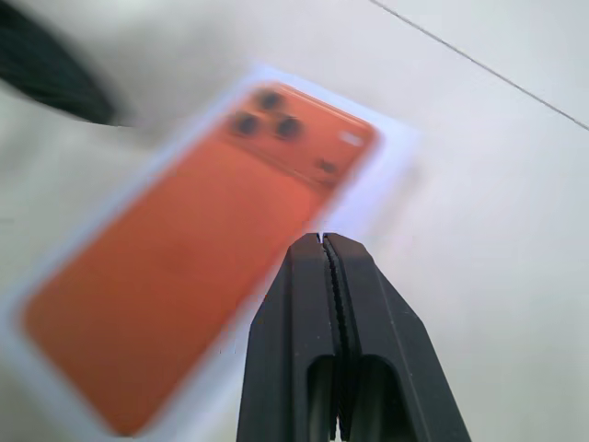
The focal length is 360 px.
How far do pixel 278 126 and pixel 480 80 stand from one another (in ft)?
0.37

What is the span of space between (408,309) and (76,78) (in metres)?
0.16

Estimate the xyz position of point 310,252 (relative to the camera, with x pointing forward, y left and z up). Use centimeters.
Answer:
(7.9, -0.5, -0.7)

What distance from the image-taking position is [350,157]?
0.15 m

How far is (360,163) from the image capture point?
0.15m

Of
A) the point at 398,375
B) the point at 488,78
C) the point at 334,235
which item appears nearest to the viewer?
the point at 398,375

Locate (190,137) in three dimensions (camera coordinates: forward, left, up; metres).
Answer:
(0.153, 0.042, 0.035)

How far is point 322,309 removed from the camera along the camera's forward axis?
0.07 meters

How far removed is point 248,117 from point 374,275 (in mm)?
107

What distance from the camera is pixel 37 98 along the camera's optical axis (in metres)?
0.15

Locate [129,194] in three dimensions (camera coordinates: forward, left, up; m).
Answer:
(0.142, 0.063, 0.010)

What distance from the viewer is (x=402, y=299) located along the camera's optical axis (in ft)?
0.22

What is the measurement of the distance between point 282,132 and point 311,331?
4.27 inches

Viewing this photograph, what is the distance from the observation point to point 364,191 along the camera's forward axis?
14.4cm

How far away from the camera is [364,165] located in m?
0.15

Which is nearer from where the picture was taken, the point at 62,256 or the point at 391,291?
the point at 391,291

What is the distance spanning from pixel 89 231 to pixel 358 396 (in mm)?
120

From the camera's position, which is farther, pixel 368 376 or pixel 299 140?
pixel 299 140

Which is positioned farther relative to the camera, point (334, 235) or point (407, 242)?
point (407, 242)

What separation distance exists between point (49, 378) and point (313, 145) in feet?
0.41

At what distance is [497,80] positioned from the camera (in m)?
0.19

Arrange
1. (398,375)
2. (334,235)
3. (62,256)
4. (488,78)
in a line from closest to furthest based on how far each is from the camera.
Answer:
(398,375)
(334,235)
(62,256)
(488,78)

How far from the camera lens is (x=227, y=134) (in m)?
0.15
